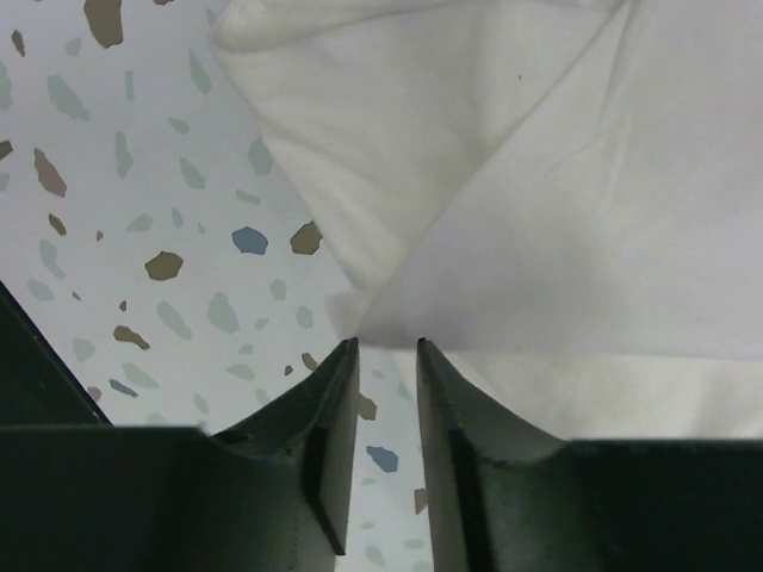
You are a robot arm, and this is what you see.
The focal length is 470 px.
Say whether the arm needs to shift left or right to align with the white cloth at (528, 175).
right

how far till the fingertips are even with the white cloth
(Unit: centimeters)
about 5.3 cm

